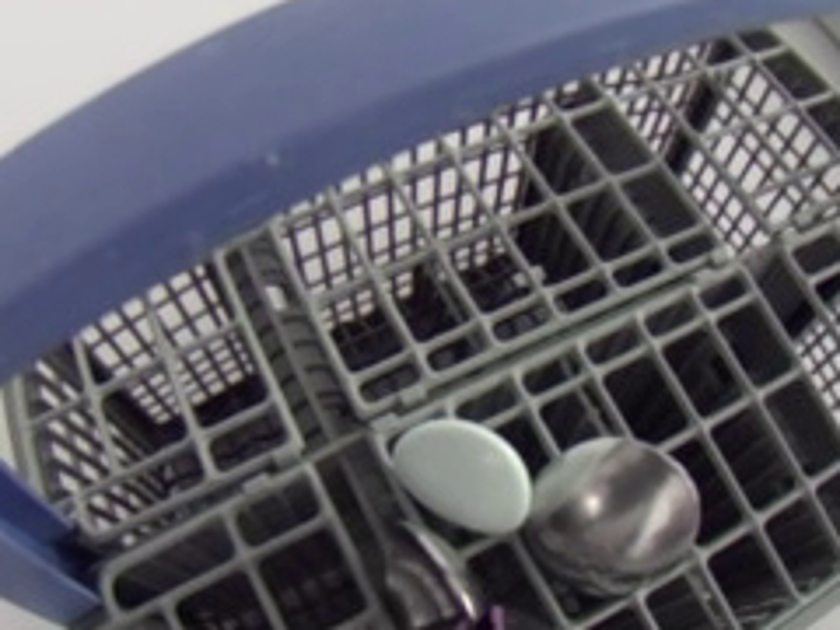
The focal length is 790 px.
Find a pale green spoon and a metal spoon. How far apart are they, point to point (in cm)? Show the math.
Pale green spoon: pixel (460, 477), depth ~ 12.6 cm
Metal spoon: pixel (617, 505), depth ~ 12.8 cm
Gap across the image ~ 2.6 cm
Depth gap = 12.8 - 12.6 = 0.2 cm
Distance = sqrt(gap across the image**2 + depth gap**2) = sqrt(2.6**2 + 0.2**2) = 2.6 cm
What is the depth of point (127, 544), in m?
0.129
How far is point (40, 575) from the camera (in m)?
0.105
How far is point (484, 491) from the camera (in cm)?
12.6
